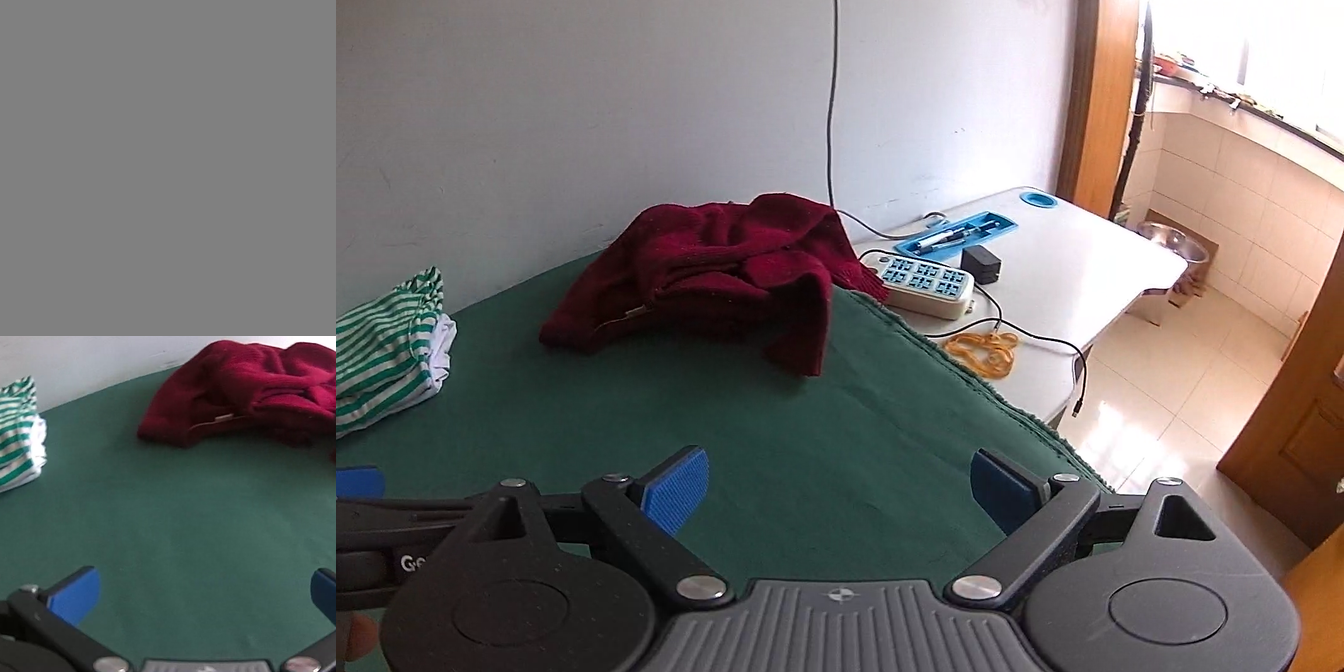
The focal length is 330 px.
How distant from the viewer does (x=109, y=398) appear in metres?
0.51

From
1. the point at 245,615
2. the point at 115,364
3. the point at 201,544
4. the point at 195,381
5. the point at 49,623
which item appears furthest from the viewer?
the point at 115,364

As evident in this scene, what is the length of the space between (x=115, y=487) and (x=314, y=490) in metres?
0.22

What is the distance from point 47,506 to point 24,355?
0.961 ft

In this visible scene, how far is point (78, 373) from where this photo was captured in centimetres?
54.8

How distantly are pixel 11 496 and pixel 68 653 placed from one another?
14.67 inches

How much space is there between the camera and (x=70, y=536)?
1.087 feet

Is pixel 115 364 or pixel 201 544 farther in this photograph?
pixel 115 364

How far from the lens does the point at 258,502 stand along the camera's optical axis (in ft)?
1.04

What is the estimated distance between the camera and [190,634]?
0.24 meters

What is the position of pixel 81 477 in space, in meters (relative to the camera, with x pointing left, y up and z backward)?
(0.107, 0.032, -0.389)

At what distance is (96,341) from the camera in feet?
1.72

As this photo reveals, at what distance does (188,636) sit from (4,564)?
0.21 metres

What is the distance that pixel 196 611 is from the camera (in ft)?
0.83

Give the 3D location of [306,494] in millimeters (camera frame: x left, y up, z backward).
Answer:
(-143, 9, -311)

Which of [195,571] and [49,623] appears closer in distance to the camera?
[49,623]

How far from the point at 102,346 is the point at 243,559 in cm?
46.8

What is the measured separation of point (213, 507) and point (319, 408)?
0.544 ft

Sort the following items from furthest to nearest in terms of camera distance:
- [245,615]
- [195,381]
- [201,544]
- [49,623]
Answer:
1. [195,381]
2. [201,544]
3. [245,615]
4. [49,623]

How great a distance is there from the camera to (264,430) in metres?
0.39

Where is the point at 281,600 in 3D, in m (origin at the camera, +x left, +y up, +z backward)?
(-0.091, -0.080, -0.244)

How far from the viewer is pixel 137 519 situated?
331 millimetres

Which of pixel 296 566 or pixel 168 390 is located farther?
pixel 168 390
